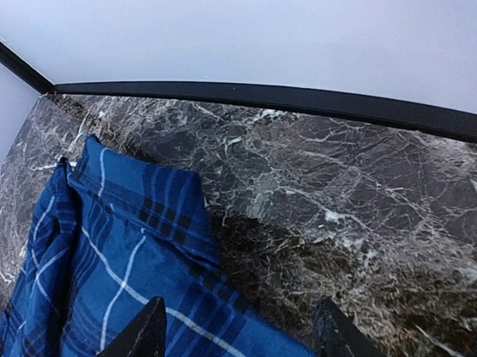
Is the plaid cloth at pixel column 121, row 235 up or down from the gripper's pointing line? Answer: Down.
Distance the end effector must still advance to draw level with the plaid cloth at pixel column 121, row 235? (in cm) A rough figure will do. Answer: 8 cm.
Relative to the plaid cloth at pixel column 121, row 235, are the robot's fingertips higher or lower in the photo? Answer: Lower.
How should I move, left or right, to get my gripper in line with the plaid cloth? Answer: Left.
